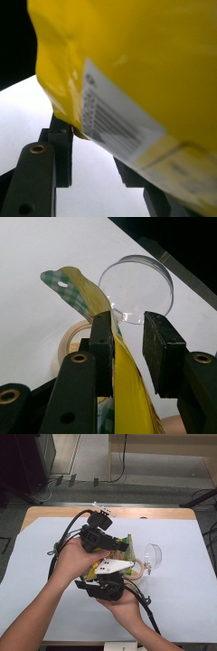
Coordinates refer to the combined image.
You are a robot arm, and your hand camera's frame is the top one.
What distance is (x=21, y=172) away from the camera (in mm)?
62

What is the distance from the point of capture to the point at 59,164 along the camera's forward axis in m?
0.080

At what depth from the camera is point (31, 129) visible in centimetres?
28.4

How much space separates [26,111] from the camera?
1.027 feet

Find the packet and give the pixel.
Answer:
(164, 68)

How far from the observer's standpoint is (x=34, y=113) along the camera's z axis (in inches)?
12.13

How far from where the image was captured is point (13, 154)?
257mm

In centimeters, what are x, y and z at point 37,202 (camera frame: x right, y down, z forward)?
(-2.0, 2.6, 5.2)

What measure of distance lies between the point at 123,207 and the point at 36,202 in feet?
0.560

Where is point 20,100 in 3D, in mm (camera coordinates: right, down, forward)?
(-158, -14, 333)

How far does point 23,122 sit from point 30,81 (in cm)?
10.7

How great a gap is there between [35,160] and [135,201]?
165 millimetres

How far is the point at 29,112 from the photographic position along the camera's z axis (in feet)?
1.018

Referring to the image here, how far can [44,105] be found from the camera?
319 millimetres
